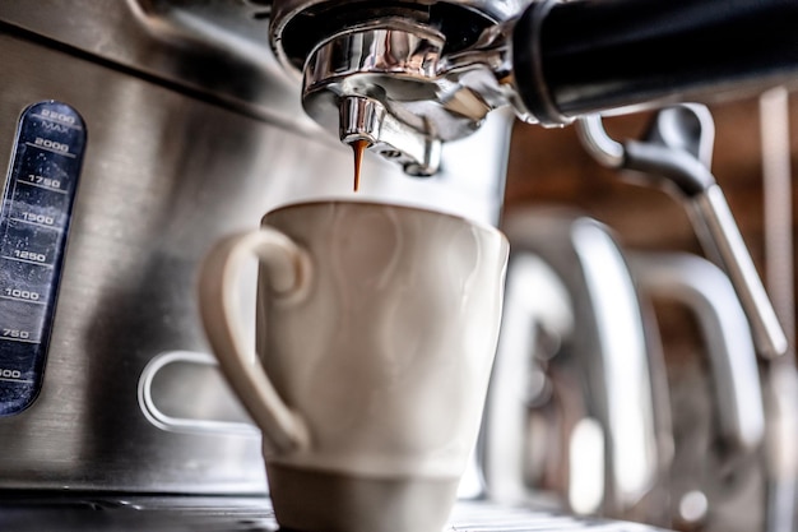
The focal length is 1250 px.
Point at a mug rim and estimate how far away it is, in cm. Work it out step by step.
Position in the image: (383, 203)
Edge pixels: (268, 211), (502, 231)
Span in pixels = √((502 - 268)² + (231 - 211)²) = 235 px
Actual span ≈ 7.6 cm
Depth = focal length × actual span / span in pixels = 1250 × 7.6 / 235 = 40.4 cm
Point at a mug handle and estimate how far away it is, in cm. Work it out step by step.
Position in the image: (232, 337)
Edge pixels: (242, 235), (273, 449)
Span in pixels = √((273 - 242)² + (449 - 235)²) = 216 px
Actual span ≈ 6.4 cm
Depth = focal length × actual span / span in pixels = 1250 × 6.4 / 216 = 37.0 cm
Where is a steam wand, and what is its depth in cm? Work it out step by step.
Position in the image: (701, 195)
Edge pixels: (599, 116), (785, 351)
Span in pixels = √((785 - 599)² + (351 - 116)²) = 300 px
Actual span ≈ 13.3 cm
Depth = focal length × actual span / span in pixels = 1250 × 13.3 / 300 = 55.4 cm
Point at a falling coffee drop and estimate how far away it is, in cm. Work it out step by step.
Position in the image: (358, 160)
Edge pixels: (356, 192), (361, 139)
Span in pixels = √((361 - 356)² + (192 - 139)²) = 53 px
Actual span ≈ 1.8 cm
Depth = focal length × actual span / span in pixels = 1250 × 1.8 / 53 = 42.5 cm
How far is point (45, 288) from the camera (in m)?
0.43
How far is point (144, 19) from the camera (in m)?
0.45
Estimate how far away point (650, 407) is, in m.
0.76
